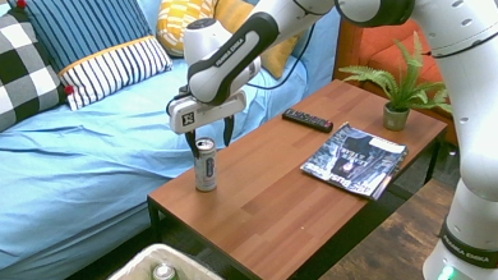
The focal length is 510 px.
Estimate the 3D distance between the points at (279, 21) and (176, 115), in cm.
37.6
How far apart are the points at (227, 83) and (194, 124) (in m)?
0.243
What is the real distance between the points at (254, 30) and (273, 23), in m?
0.037
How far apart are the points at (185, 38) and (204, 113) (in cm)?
19.3
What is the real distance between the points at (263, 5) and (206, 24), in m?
0.207
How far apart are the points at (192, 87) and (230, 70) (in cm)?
10.0
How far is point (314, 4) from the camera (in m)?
0.868
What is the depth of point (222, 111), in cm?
123.2
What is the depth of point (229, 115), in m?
1.260
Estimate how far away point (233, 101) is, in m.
1.235
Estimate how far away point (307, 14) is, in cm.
89.0
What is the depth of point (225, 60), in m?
0.963
